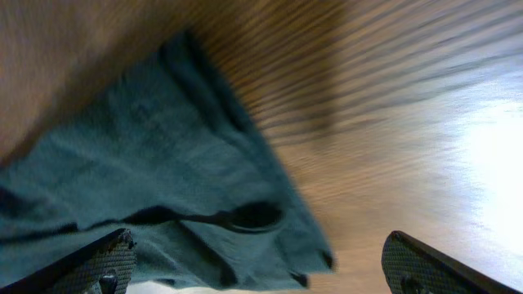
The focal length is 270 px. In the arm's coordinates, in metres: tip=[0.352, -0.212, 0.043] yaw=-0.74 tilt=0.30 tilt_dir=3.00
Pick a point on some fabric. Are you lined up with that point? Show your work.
Fabric: at (158, 167)
Going straight down, the gripper lands at: (285, 157)
Offset right in the picture ≈ -0.076 m
Offset up in the picture ≈ -0.019 m
Picture right, in the arm's axes = (cos(yaw), sin(yaw)) = (cos(-0.74), sin(-0.74)) = (0.738, -0.674)
Picture up, in the arm's axes = (-sin(yaw), cos(yaw)) = (0.674, 0.738)
Move = offset right × picture right + offset up × picture up = -0.076 × (0.738, -0.674) + (-0.019) × (0.674, 0.738) = (-0.069, 0.037) m
Goal = tip + move = (0.352, -0.212) + (-0.069, 0.037) = (0.283, -0.175) m
Distance to move = √((-0.069)² + 0.037²) = 0.078 m
Lined up (within 0.02 m)? 0.078 ≥ 0.02, so no
